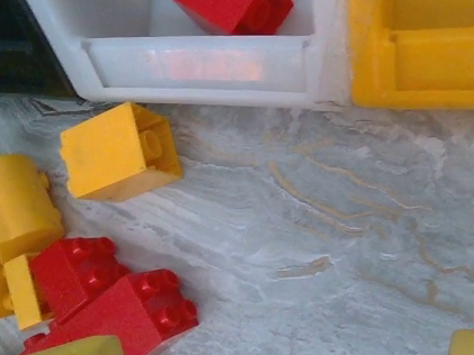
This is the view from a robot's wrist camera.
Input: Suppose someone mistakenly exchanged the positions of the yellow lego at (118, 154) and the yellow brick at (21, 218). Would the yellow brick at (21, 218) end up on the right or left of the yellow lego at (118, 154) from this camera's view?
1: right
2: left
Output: 1
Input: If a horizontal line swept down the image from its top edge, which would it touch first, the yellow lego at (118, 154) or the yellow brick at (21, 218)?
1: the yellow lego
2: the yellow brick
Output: 1
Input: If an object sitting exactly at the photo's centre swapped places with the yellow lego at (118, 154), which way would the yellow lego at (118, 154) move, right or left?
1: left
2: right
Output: 2
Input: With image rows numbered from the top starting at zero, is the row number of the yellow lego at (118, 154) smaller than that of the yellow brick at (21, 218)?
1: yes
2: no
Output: 1
